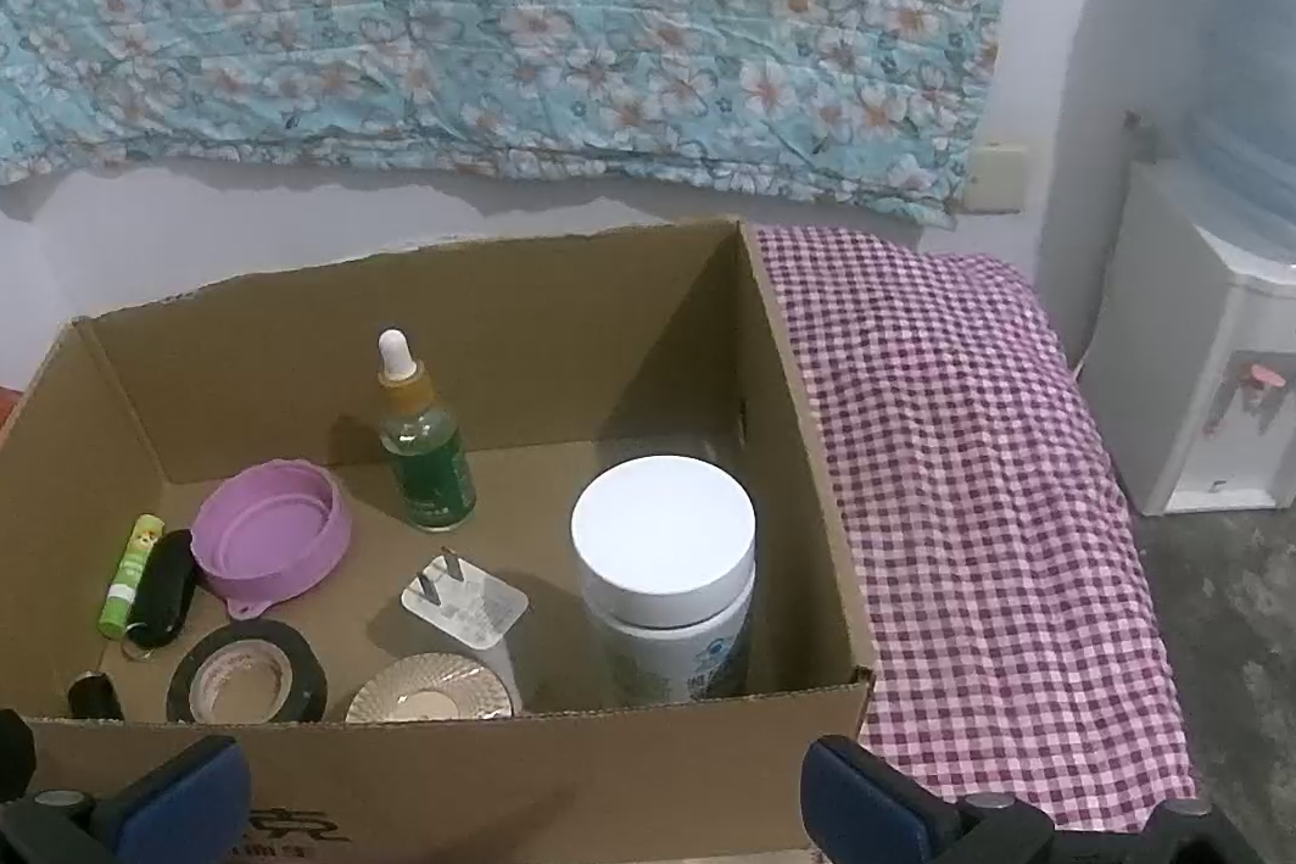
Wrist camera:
Give the 3D distance separating the green dropper bottle at x=423, y=466 and the ribbed disc at x=428, y=692. Give it in cm. A rough figure will do. Leave out the unit. 11
How wide do my fingers need to spread to hold the green dropper bottle, in cm? A rough figure will do. Leave out the unit. 3
how far away is the purple round lid from the camera in this shot
Give it in cm. A rough figure will do. Leave out the unit. 41
Is the open cardboard box or is the green stick the farther one from the camera? green stick
Quick one: depth of the white-capped jar, in cm? A rough figure will do. Leave out the unit. 23
The white-capped jar at x=666, y=583 is how far from the checked cloth at x=962, y=491, in cm? A rough figure will do. Leave out the unit. 21
